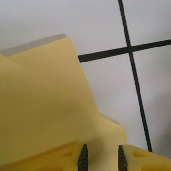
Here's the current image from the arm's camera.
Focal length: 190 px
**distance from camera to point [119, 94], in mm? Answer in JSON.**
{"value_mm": 114}

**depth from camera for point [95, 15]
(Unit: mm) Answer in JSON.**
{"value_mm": 107}

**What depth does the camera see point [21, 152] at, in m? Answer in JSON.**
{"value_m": 0.080}

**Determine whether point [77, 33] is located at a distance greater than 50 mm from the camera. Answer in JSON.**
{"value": true}

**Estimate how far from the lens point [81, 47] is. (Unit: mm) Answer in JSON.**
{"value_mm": 101}

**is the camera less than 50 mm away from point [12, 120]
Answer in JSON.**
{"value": false}

